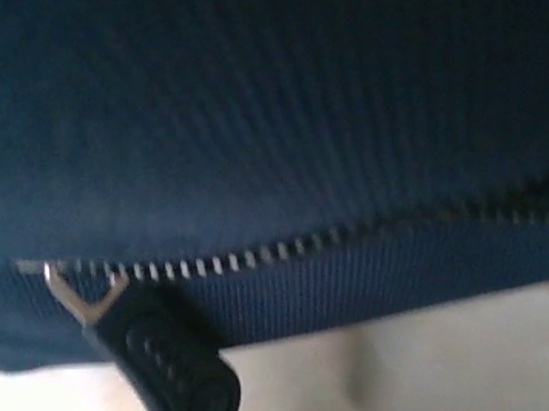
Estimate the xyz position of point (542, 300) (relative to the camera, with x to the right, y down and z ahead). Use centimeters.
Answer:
(4.4, 1.6, 9.7)

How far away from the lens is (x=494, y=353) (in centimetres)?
9.8

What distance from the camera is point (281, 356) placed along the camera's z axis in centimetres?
11.2

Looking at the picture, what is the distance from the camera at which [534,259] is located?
8.2 cm

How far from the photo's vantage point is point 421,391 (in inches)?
3.94

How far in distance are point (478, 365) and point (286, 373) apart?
3.5 cm

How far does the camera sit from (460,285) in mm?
86

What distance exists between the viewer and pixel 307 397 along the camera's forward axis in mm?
108

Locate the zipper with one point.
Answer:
(170, 371)

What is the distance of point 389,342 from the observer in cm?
10.5

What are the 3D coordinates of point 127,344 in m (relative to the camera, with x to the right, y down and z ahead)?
(-0.019, 0.018, 0.078)

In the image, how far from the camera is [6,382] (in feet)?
0.47
